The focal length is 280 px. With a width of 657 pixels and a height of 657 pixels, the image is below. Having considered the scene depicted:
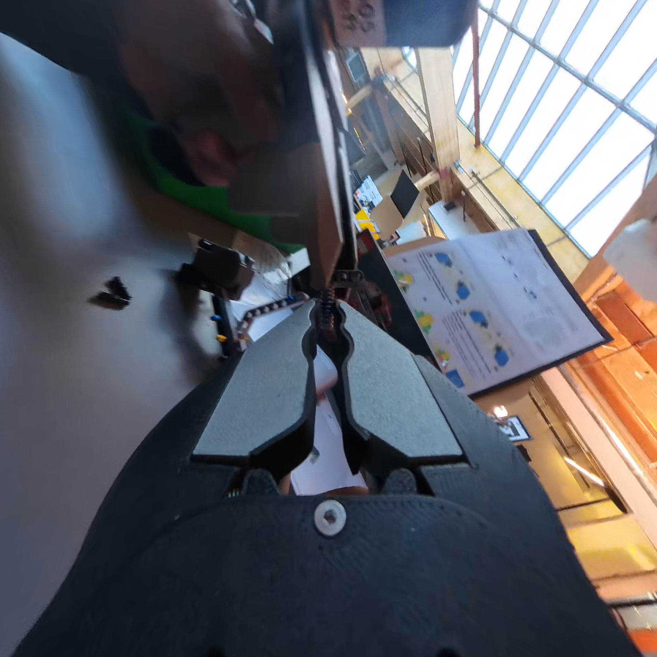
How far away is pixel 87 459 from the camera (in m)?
0.126

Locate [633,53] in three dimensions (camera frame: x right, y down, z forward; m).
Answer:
(3.831, -3.448, 3.461)

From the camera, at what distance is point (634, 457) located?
4444 millimetres

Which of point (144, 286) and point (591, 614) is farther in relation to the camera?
point (144, 286)

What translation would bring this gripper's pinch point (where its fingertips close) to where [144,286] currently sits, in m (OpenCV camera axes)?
(-0.131, -0.016, 0.044)

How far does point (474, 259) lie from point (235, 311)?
1.619 feet

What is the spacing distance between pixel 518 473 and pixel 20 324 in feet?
0.658

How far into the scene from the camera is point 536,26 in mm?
4288

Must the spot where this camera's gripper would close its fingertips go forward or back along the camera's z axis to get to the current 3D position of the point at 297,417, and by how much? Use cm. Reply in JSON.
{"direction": "back", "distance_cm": 8.0}

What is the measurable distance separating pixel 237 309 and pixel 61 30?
18.9cm

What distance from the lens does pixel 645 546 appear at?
14.485ft

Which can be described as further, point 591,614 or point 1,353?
point 1,353

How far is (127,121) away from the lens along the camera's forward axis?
26.3 cm

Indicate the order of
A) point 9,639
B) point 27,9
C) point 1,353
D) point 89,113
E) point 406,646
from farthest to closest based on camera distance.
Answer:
1. point 89,113
2. point 27,9
3. point 1,353
4. point 9,639
5. point 406,646

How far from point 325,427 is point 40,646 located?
287mm

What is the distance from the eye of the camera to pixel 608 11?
3.495 meters

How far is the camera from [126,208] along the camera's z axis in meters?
0.217

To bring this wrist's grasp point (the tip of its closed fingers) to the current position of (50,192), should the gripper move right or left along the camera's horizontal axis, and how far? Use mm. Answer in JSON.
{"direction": "left", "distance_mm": 172}

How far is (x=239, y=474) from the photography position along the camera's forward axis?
0.200ft

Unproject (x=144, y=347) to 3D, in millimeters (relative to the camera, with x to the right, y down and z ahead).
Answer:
(-117, 12, 176)

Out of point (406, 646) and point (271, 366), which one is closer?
point (406, 646)

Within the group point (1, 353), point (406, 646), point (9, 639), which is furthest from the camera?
point (1, 353)

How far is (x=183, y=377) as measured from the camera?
189mm

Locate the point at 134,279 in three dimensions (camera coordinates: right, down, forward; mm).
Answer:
(-136, -34, 193)

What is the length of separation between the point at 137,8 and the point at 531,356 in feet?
1.974

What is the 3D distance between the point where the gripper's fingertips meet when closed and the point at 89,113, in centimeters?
27.2
